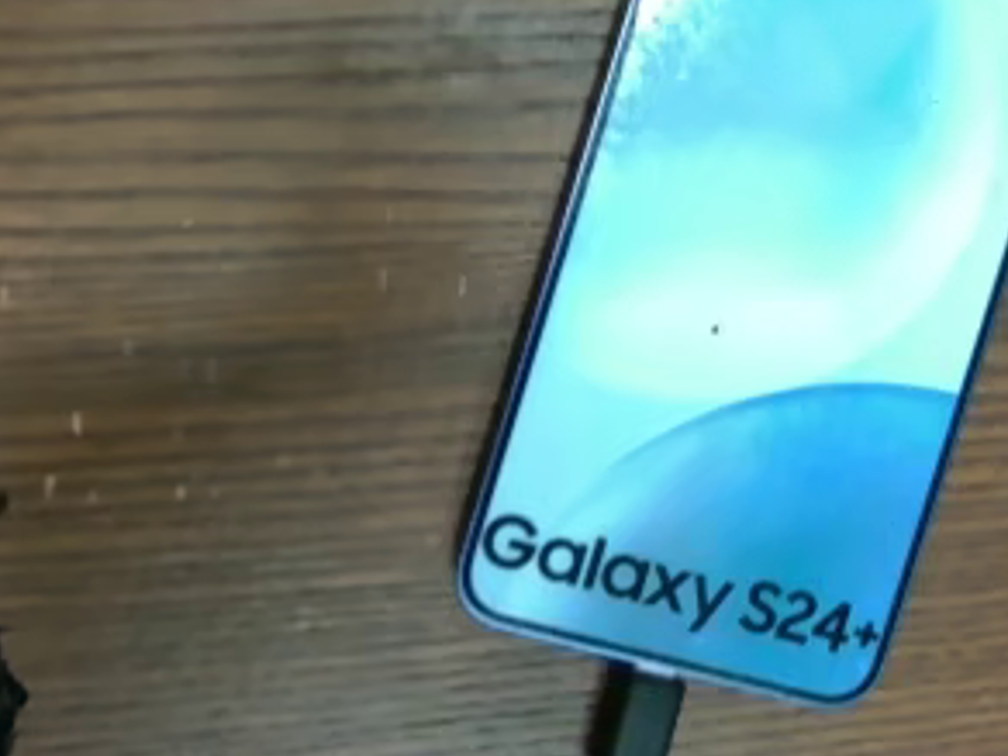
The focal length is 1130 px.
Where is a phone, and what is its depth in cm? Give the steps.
Pixel: (812, 208)
Endpoints: (588, 142), (1006, 272)
Apparent span = √((1006 - 588)² + (272 - 142)²) = 438 px
Real span ≈ 7.4 cm
Distance = focal length × real span / apparent span = 1130 × 7.4 / 438 = 19.1 cm
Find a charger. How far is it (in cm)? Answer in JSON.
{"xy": [630, 750], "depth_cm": 18.7}
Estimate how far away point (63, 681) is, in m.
0.180
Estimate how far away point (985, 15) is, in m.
0.183
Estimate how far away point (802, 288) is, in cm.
18.2
